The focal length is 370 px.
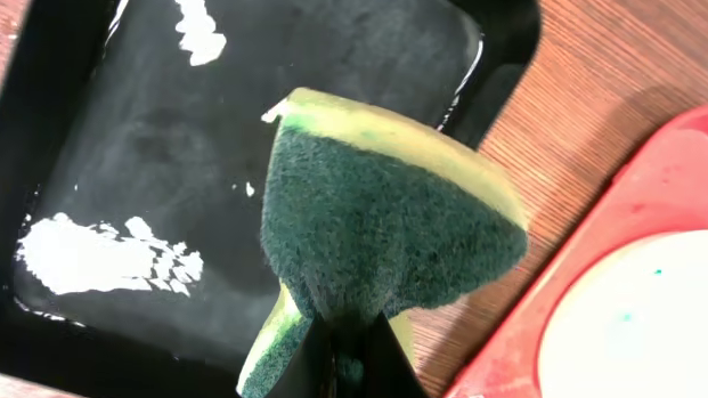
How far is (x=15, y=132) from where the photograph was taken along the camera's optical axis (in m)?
0.158

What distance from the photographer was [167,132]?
0.190 m

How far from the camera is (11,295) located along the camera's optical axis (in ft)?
0.646

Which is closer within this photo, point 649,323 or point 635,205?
point 635,205

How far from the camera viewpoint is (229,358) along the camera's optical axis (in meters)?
0.229

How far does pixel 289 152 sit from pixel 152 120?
0.466ft

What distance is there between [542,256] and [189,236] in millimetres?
221

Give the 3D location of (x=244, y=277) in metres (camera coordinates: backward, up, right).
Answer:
(-0.217, -0.046, -0.064)

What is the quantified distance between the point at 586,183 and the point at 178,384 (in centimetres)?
28.0

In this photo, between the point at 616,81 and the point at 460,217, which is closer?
the point at 460,217

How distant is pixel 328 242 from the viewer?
3.17 inches

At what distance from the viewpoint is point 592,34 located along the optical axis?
0.694 feet

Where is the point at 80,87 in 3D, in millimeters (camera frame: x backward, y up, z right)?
(-177, 54, -133)

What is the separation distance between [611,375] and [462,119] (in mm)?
237

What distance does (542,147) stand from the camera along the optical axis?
226 millimetres

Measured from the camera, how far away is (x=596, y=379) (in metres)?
0.275

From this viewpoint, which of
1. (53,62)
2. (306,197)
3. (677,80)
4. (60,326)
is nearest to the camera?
(306,197)
